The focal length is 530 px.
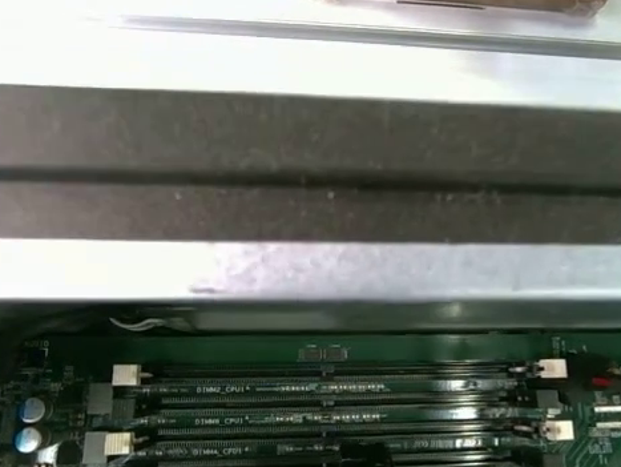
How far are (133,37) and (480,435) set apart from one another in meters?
0.219

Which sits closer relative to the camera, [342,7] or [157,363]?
[157,363]

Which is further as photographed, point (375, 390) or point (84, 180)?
point (375, 390)

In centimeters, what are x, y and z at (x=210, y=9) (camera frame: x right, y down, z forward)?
(-4.5, -10.2, 24.6)

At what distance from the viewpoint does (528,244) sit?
1.85 inches

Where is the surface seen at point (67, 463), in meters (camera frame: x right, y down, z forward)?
(-0.080, 0.075, 0.174)

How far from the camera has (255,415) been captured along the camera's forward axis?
0.181 meters

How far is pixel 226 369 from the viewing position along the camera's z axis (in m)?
0.185

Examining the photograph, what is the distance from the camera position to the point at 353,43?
0.247m

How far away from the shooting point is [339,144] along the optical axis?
4.6cm

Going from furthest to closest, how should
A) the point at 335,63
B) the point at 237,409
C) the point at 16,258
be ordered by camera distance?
the point at 335,63 → the point at 237,409 → the point at 16,258

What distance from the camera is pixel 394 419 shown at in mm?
183

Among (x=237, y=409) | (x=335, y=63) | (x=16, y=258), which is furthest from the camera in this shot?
(x=335, y=63)

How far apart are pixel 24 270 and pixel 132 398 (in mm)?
148

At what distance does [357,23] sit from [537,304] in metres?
0.228

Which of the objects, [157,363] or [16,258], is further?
[157,363]

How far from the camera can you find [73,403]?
7.07 inches

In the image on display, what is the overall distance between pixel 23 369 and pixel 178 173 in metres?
0.169

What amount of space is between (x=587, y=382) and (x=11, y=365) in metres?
0.195

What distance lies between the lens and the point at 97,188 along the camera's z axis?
45mm

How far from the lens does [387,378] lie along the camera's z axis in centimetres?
18.7

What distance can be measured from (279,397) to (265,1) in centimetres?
17.8

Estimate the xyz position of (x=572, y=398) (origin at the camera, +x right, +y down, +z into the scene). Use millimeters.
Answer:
(88, 56, 170)
